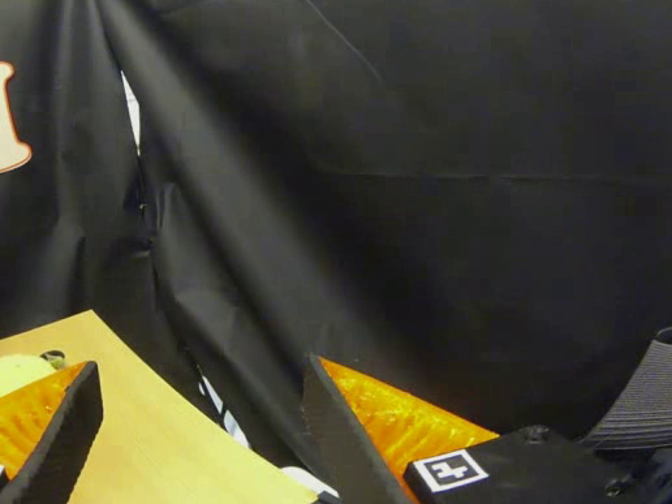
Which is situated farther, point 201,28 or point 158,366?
point 158,366

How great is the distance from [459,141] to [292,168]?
0.889ft

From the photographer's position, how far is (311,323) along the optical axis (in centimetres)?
70.9

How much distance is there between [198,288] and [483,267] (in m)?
0.58

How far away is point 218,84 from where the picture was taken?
25.66 inches

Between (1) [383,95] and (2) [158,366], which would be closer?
(1) [383,95]

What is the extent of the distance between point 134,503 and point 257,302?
45.5cm

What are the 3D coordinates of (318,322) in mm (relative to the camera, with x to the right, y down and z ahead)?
(-25, 136, 706)

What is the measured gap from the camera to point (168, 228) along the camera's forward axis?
0.87 m

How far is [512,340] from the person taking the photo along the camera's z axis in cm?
59.1

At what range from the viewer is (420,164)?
547 millimetres

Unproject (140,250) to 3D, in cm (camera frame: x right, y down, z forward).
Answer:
(-46.5, 0.4, 91.8)

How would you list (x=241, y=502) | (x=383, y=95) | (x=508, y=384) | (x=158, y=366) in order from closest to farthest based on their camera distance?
(x=241, y=502) < (x=383, y=95) < (x=508, y=384) < (x=158, y=366)

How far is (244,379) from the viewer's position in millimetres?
819

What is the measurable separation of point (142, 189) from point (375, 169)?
60.6 centimetres

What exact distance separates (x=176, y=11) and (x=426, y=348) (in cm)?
82.6

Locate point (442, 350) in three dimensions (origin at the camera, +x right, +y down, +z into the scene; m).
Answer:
(0.180, 0.181, 0.648)

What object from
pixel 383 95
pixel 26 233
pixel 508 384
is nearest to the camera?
pixel 383 95

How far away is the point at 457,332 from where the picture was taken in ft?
2.05

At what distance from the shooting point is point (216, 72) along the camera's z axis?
640mm

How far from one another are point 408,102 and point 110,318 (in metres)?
0.91

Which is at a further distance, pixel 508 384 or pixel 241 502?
pixel 508 384

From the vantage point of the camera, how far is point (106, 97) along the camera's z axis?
803mm
